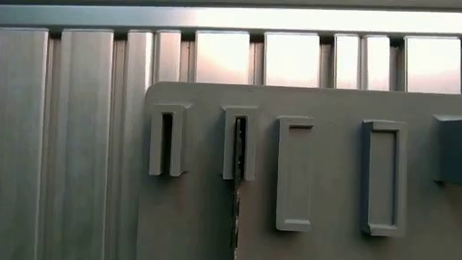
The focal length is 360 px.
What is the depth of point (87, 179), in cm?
20.2
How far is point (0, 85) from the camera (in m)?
0.204
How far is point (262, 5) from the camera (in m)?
0.204
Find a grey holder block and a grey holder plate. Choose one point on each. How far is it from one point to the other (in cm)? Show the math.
Grey holder block: at (384, 138), depth ≈ 18.2 cm
Grey holder plate: at (354, 233), depth ≈ 17.8 cm
Offset in the image plane ≈ 5.0 cm
Depth offset = 18.2 − 17.8 = 0.4 cm
Total distance = √(offset in the image plane² + depth offset²) = √(5.0² + 0.4²) = 5.0 cm
